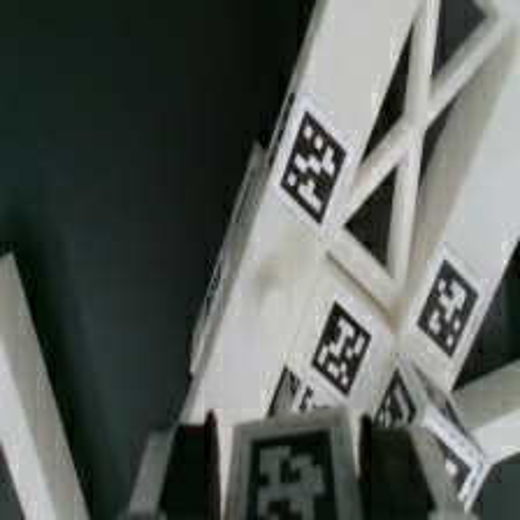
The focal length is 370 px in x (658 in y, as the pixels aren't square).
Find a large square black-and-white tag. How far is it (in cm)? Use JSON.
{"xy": [312, 163], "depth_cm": 14.6}
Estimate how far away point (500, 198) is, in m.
0.152
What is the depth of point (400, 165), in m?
0.159
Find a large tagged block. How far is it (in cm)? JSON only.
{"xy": [409, 398], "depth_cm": 14.5}
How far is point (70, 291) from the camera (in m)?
0.255
